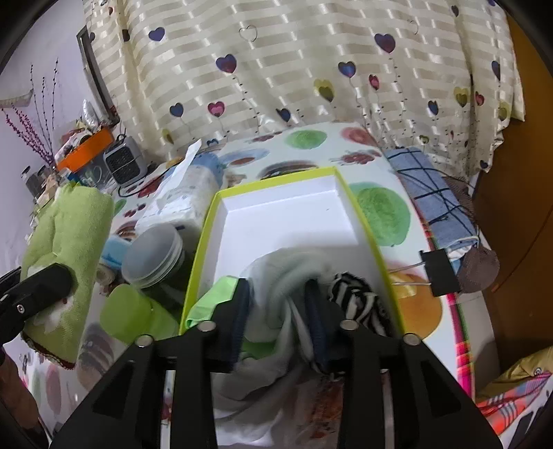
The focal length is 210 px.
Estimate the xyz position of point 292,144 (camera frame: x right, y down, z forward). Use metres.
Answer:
(0.033, -0.167, 0.384)

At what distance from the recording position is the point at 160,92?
1.533 ft

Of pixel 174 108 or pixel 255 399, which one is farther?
pixel 174 108

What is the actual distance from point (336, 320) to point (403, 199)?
0.663 ft

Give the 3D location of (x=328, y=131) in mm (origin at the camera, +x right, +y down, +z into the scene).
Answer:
(109, -205, 389)

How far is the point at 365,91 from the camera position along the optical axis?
441mm

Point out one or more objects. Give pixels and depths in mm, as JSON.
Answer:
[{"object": "striped sock", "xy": [353, 296], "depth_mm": 126}, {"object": "white sock", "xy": [287, 276], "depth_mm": 121}, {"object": "tray", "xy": [276, 214], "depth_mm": 249}, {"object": "green cloth", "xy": [214, 296], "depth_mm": 168}]

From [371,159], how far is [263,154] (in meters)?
0.196

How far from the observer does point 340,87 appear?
0.451m

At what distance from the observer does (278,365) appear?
0.318 ft

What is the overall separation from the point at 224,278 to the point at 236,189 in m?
0.116

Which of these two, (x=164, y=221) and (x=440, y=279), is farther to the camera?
(x=164, y=221)

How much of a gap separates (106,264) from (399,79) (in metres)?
0.778

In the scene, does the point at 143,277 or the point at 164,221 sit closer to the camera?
the point at 143,277

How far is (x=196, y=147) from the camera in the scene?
0.268m

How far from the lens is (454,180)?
471 mm

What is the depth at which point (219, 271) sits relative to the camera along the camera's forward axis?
0.687 feet

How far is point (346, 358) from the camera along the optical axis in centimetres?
6.3
